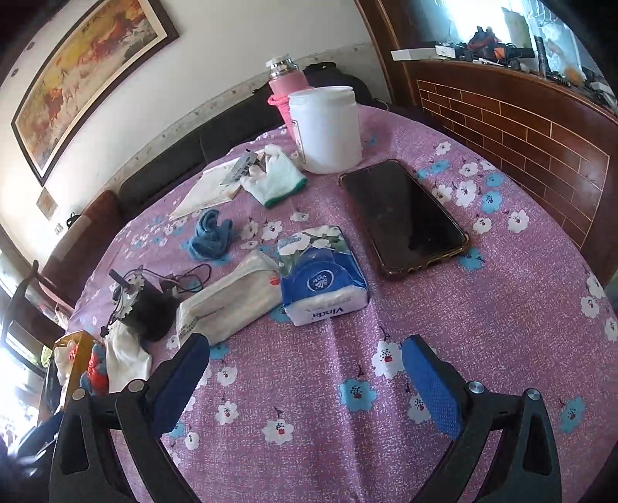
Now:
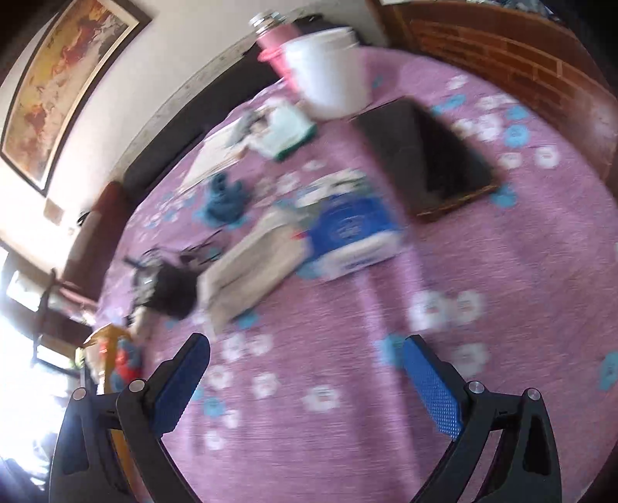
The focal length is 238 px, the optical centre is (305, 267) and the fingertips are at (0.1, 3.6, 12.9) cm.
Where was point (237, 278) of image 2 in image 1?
[213, 312]
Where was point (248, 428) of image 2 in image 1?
[206, 451]
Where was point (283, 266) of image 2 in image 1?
[257, 307]
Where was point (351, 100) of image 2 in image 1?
[343, 157]
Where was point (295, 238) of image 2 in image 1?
[271, 283]
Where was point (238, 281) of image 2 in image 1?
[214, 315]
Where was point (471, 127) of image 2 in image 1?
[451, 192]
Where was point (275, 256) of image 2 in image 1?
[251, 297]
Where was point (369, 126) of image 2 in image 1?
[355, 186]
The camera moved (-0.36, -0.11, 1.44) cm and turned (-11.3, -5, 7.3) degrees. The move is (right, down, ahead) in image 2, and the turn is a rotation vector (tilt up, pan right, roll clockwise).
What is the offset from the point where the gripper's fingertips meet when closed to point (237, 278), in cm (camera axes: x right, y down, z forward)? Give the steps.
Same point in image 1: (213, 312)
Lens distortion: small
Without the rotation = (213, 312) rotated by (11.3, 5, -7.3) degrees = (241, 273)
Parallax in y = 273 − 278 = -5 px, too small to triangulate
Depth by eye ≈ 17.5 cm
Right of the camera = (x − centre x) × depth ÷ focal length = (237 − 305) × 17.5 ÷ 238 = -5.0 cm
Down from the camera = (y − centre y) × depth ÷ focal length = (278 − 267) × 17.5 ÷ 238 = 0.8 cm
Offset = (right, down, depth) − fingertips = (-5.0, 0.8, 17.5) − (0.1, 3.6, 12.9) = (-5.1, -2.8, 4.6) cm
Would the fingertips close on that exact spot? no
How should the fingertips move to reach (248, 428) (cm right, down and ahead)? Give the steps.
Same point in image 1: (206, 451)
Lens distortion: too large to triangulate
Depth by eye ≈ 13.9 cm
Right of the camera ≈ -4.1 cm
Down from the camera ≈ 11.6 cm
Offset = (right, down, depth) − fingertips = (-4.1, 11.6, 13.9) − (0.1, 3.6, 12.9) = (-4.2, 8.0, 1.0) cm
Would the fingertips close on that exact spot? no
